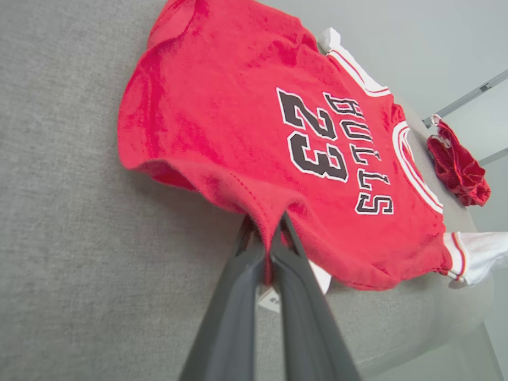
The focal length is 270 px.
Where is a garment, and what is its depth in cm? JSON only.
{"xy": [460, 171], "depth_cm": 47.6}
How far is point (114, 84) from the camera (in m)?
0.166
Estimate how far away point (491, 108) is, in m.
1.156
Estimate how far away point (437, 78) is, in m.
1.025
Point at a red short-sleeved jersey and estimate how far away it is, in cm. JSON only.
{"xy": [262, 124], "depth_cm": 23.3}
